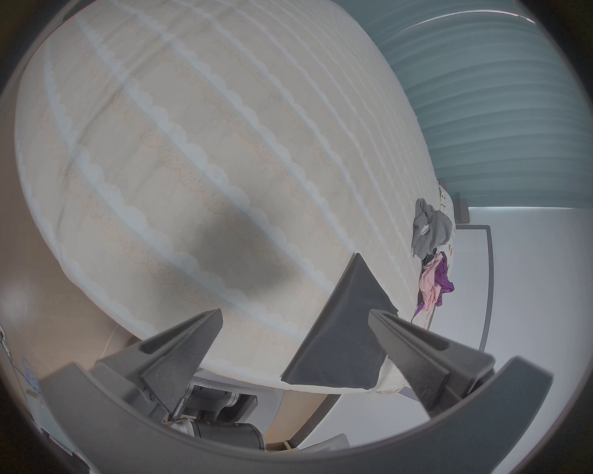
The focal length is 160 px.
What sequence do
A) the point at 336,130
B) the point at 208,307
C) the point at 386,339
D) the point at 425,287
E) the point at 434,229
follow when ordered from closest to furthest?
1. the point at 386,339
2. the point at 208,307
3. the point at 336,130
4. the point at 434,229
5. the point at 425,287

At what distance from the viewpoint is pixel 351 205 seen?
24.9 centimetres

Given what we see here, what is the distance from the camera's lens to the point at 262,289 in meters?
0.16

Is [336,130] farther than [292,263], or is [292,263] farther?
[336,130]

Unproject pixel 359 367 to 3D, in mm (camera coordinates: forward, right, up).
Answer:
(273, 138, -280)

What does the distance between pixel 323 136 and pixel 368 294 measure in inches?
10.81

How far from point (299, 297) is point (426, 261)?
673 mm

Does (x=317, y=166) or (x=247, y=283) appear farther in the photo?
(x=317, y=166)

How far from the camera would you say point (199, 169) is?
123mm

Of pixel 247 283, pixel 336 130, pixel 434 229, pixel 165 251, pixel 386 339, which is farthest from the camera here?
pixel 434 229

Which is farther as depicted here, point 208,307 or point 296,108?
point 296,108

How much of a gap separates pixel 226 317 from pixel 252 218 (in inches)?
4.00

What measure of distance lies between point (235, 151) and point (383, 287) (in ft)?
1.26

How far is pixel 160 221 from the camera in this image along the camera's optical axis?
106 mm

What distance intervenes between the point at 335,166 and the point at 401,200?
28.9 centimetres

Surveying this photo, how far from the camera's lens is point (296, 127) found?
0.599 feet

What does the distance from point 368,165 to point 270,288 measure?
0.943ft

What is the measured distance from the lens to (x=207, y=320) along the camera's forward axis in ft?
0.25

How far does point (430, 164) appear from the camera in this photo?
81.1 centimetres

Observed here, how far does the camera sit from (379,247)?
31.1 centimetres

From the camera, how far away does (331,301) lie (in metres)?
0.22

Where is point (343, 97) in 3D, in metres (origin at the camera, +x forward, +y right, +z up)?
(0.242, 0.092, 0.274)

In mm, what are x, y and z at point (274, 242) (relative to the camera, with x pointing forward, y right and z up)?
(170, -23, -5)
